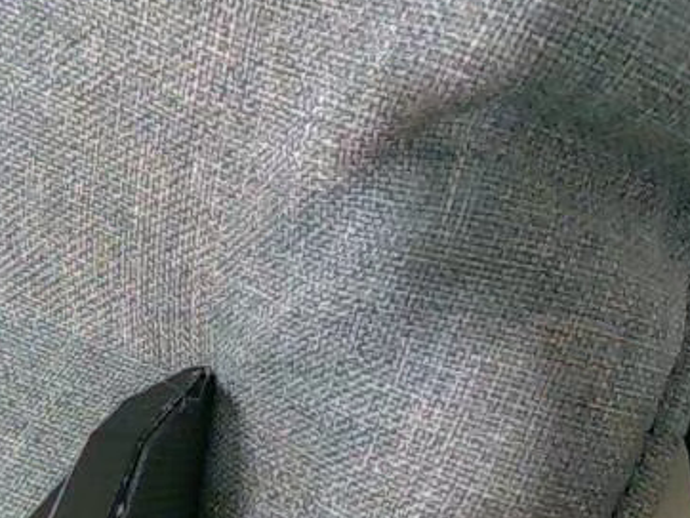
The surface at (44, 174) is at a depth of ten centimetres.
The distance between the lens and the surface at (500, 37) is seven centimetres.
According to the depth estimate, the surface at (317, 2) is eight centimetres from the camera.
